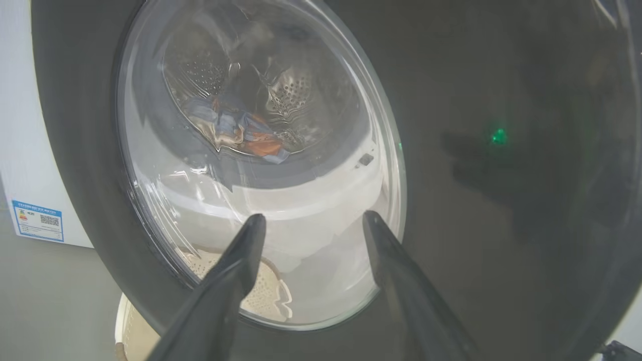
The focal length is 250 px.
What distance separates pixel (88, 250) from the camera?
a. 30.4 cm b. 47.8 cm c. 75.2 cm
b

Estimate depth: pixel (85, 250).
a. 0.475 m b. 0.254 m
a

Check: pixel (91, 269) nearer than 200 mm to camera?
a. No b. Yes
a

